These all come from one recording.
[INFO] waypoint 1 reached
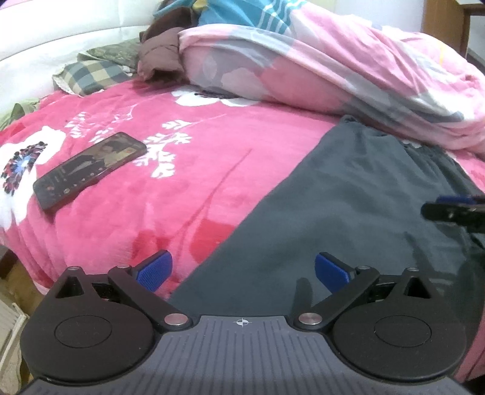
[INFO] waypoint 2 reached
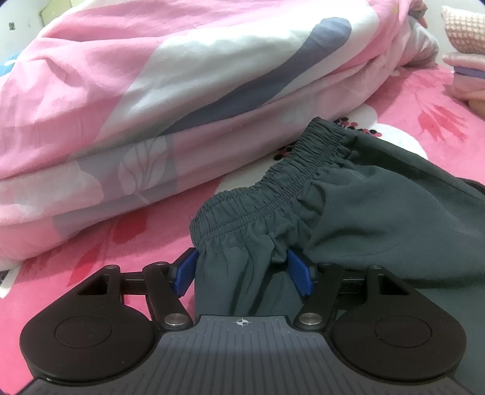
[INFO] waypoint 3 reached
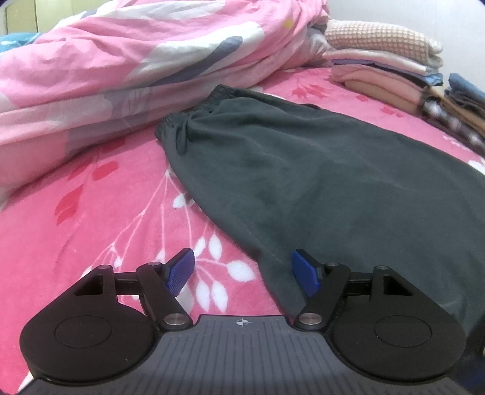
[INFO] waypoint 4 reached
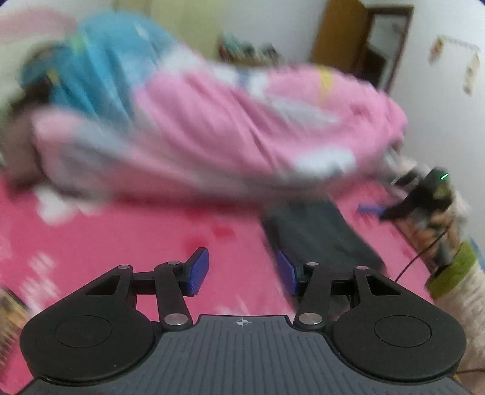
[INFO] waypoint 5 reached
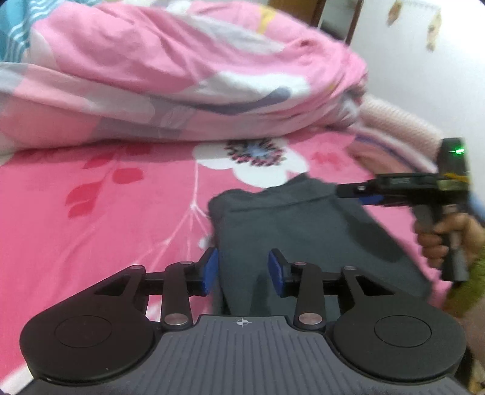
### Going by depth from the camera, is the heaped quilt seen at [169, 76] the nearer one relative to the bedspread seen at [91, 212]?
no

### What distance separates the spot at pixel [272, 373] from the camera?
1.6 inches

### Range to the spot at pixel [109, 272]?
6.8 inches

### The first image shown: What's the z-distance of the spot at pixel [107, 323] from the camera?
2.0 inches

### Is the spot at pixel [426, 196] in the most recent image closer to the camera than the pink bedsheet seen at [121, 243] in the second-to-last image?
yes

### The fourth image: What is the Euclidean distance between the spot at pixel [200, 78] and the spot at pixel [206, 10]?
68.1 inches

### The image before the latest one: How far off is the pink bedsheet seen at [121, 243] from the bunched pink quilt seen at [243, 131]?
12.5 inches

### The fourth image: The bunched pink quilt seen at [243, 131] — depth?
17.0 inches

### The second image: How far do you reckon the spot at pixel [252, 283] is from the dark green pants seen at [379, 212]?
3.5 inches

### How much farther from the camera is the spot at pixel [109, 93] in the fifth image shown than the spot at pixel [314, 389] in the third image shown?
8.8 inches

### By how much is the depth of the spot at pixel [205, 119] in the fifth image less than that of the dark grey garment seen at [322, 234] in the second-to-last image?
4.5 inches

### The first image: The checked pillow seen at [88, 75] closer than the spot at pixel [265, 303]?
no

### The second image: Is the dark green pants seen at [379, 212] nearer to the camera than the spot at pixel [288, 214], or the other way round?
the dark green pants seen at [379, 212]

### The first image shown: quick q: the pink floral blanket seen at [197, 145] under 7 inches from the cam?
no

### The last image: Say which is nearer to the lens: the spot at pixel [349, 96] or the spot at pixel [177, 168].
the spot at pixel [177, 168]

